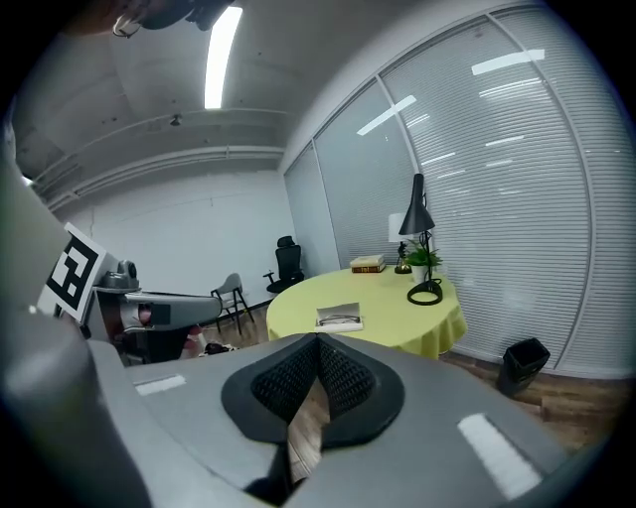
The 3D distance between the surface at <204, 161> and the surface at <279, 197> comes to 1.5 m.
The 3D distance between the surface at <343, 275> and the surface at <223, 144> comes to 3.0 m.
The 3D distance between the surface at <439, 190> and the surface at <345, 191> comes to 0.9 m.
